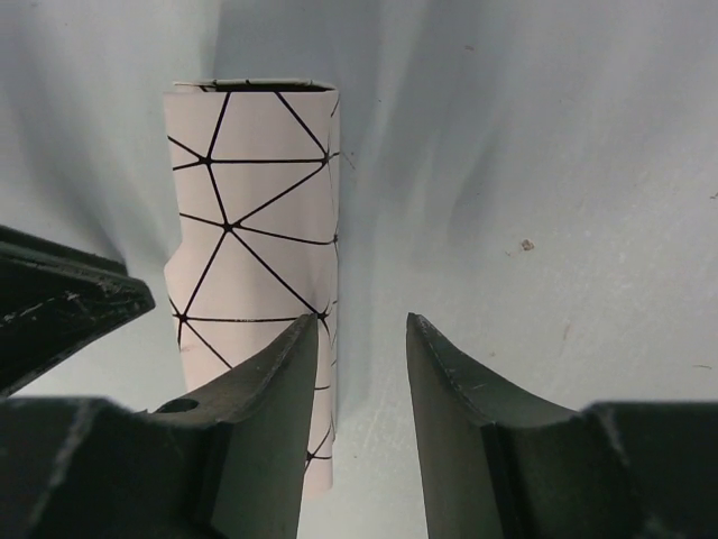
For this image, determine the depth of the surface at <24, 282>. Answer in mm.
160 mm.
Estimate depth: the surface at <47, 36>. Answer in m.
0.186 m.
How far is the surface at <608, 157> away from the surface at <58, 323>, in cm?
20.6 cm.
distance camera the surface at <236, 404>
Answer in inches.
3.0 in.
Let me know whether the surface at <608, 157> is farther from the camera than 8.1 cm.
Yep.
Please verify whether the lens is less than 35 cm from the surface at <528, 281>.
Yep.
